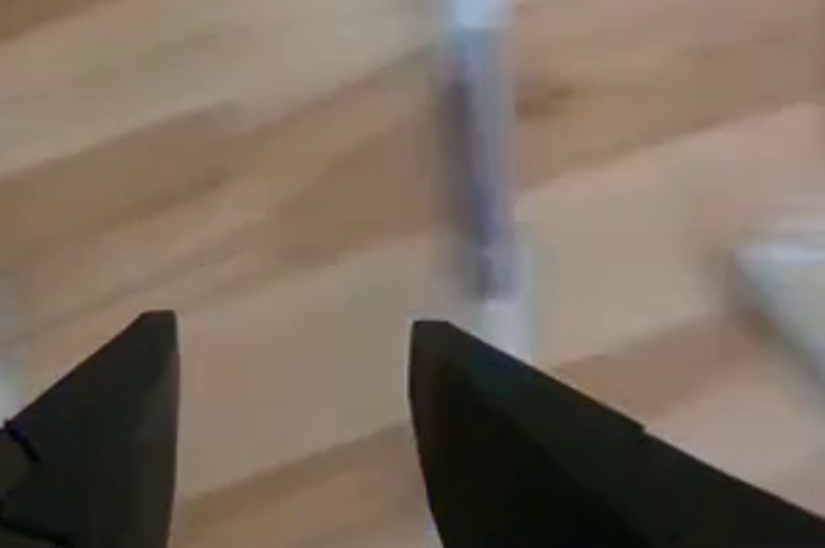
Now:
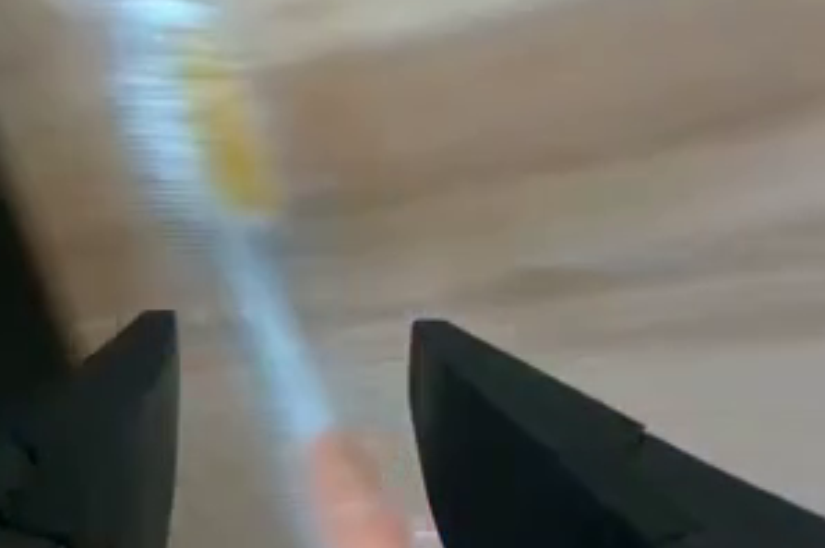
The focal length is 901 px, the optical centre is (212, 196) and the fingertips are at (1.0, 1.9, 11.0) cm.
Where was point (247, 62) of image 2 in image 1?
out of view
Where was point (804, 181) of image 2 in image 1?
[227, 214]
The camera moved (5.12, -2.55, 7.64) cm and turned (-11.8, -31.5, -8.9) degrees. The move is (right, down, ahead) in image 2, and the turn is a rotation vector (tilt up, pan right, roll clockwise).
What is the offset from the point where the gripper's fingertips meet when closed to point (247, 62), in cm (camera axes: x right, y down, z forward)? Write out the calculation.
Match in image 1: out of view, so can't triangulate
Estimated depth ≈ 11.9 cm
Right of the camera = (x − centre x) × depth ÷ focal length = (247 − 212) × 11.9 ÷ 901 = 0.5 cm
Down from the camera = (y − centre y) × depth ÷ focal length = (62 − 196) × 11.9 ÷ 901 = -1.8 cm
From the fingertips = (right, down, depth) − fingertips = (0.5, -1.8, 11.9) − (1.0, 1.9, 11.0) = (-0.5, -3.7, 0.9) cm
Between the fingers? no
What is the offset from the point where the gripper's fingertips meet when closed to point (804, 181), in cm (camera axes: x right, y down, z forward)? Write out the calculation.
Match in image 1: (227, 214)
Lens distortion: small
Without the rotation = (227, 214) rotated by (11.8, 31.5, 8.9) degrees = (803, 55)
Disparity in y = 55 − 181 = -126 px
Pixels from centre = 55 − 196 = -141 px
Depth = (focal length × move down − pixels from centre × move ahead) ÷ disparity = (901 × (-2.55) − (-141) × 7.64) ÷ (-126) = (-2297.55 − (-1077.24)) ÷ (-126) = -1220.31 ÷ (-126) = 9.7 cm
Right of the camera = (x − centre x) × depth ÷ focal length = (804 − 212) × 9.7 ÷ 901 = 6.4 cm
Down from the camera = (y − centre y) × depth ÷ focal length = (181 − 196) × 9.7 ÷ 901 = -0.2 cm
From the fingertips = (right, down, depth) − fingertips = (6.4, -0.2, 9.7) − (1.0, 1.9, 11.0) = (5.4, -2.1, -1.3) cm
Between the fingers? no
